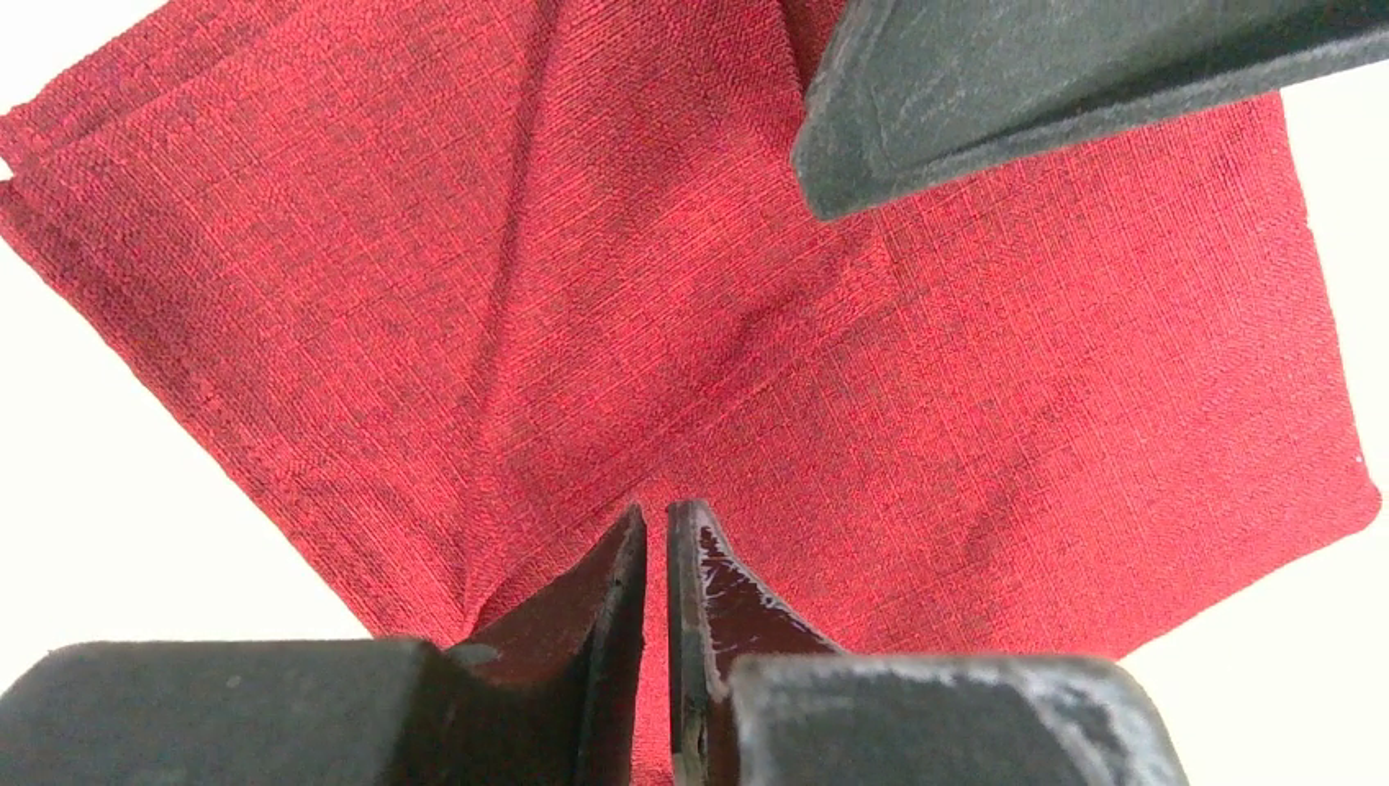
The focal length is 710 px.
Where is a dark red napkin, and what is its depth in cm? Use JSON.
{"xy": [426, 233], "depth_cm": 15.2}
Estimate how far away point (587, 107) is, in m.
0.15
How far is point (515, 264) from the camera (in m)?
0.16
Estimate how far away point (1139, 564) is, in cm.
18.2
